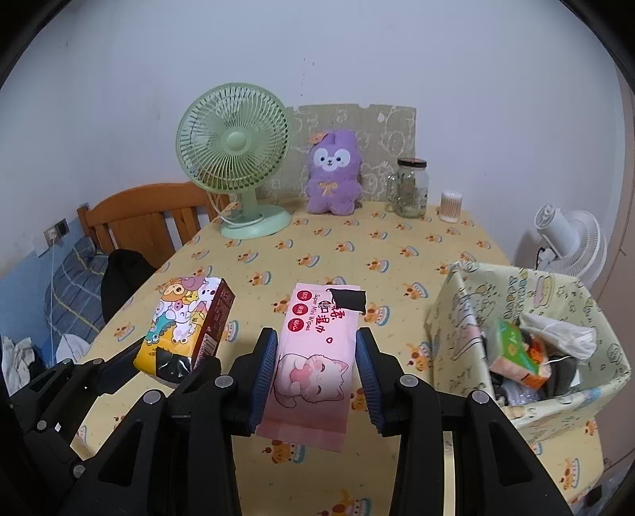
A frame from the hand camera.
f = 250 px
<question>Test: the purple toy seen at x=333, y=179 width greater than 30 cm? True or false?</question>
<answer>False</answer>
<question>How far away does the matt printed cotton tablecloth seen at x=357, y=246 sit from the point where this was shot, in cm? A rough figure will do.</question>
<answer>45 cm</answer>
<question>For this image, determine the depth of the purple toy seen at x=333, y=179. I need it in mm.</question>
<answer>546 mm</answer>
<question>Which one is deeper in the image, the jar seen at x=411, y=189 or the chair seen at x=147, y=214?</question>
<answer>The chair</answer>
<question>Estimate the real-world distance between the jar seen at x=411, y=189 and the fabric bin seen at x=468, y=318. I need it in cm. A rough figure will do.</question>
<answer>45 cm</answer>
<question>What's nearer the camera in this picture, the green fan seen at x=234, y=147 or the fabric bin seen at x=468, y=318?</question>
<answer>The fabric bin</answer>
